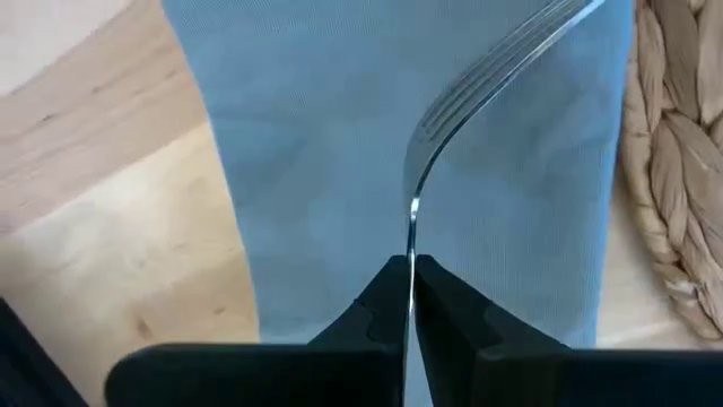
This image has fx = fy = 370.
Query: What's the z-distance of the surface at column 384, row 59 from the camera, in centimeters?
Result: I'd say 11.7 cm.
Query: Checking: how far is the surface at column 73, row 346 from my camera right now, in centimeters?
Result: I'd say 18.0 cm.
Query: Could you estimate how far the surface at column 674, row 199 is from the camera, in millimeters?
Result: It's roughly 110 mm from the lens.
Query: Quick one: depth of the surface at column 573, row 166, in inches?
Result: Maybe 4.6 in.
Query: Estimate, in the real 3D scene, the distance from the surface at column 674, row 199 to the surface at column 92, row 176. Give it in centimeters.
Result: It's about 21.3 cm.
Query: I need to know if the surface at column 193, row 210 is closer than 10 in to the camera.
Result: yes
